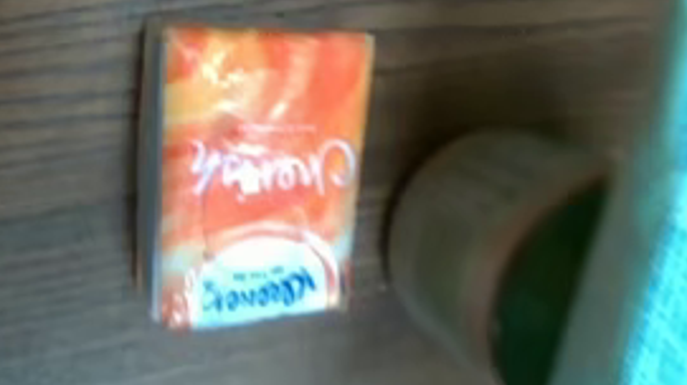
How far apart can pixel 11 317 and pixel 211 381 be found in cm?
6.1

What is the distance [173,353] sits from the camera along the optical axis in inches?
9.12

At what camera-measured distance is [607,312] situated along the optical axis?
0.16 metres

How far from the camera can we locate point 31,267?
0.21 metres

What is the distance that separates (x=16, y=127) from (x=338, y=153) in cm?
8.1

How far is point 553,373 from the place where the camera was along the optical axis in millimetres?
169

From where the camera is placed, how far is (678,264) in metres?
0.15

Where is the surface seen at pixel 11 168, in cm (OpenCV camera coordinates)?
(-8.4, -0.6, 20.1)

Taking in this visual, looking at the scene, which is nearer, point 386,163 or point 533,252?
point 533,252

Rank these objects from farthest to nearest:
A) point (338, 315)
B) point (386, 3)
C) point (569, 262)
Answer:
point (338, 315) > point (386, 3) > point (569, 262)

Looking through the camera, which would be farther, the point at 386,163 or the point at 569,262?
the point at 386,163

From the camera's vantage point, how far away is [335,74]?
199 mm

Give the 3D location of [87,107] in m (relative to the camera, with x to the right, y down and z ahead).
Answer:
(-0.066, -0.022, 0.204)

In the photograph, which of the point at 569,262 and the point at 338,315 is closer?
the point at 569,262

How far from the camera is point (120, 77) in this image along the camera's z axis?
20.5 cm

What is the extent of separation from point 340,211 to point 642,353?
82mm

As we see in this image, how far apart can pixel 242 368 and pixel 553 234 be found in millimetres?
102

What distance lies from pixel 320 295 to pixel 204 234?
0.120 ft

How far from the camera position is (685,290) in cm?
15.1

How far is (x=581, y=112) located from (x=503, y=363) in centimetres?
10.0

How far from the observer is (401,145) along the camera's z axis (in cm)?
24.1

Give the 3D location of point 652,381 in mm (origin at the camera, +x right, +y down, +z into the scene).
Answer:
(54, 34, 154)

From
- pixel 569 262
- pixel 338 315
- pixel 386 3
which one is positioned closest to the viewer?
pixel 569 262
